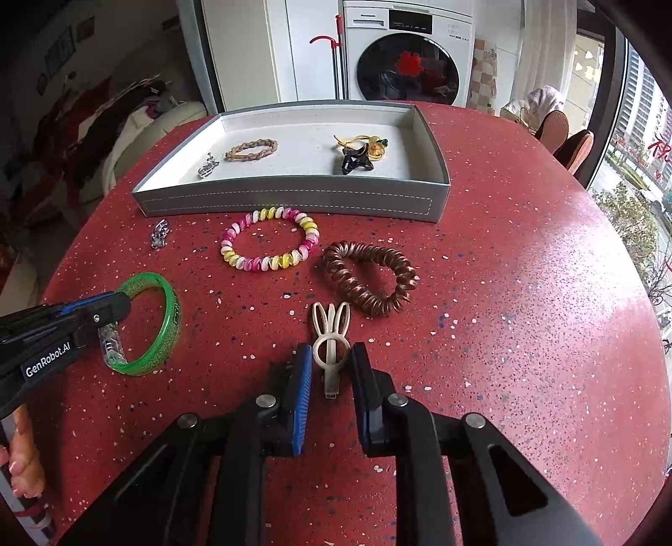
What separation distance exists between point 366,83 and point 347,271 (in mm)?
1261

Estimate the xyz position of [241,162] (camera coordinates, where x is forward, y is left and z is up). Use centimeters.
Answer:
(25.3, 9.7, 13.9)

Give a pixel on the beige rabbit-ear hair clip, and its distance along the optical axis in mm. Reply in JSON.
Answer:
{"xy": [330, 336], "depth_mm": 132}

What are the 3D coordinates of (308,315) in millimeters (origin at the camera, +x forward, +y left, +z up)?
(148, 11, -16)

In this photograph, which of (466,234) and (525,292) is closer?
(525,292)

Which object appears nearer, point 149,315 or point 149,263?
point 149,315

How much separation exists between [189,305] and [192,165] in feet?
0.719

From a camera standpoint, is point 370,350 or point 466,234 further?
point 466,234

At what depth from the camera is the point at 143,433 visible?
10.7 cm

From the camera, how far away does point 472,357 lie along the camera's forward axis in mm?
125

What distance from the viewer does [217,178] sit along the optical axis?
23.9 cm

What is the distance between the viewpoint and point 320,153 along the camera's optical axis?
24.9 centimetres

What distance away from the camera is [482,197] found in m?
0.204

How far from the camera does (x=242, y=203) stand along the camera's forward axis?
0.196 metres

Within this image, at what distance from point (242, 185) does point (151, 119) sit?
3.589 ft

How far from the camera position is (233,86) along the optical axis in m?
0.786

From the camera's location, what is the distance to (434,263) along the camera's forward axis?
163mm

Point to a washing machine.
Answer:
(403, 55)

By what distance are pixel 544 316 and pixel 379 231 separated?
137 mm

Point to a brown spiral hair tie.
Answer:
[370,277]

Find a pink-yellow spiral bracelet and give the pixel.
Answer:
(269, 246)
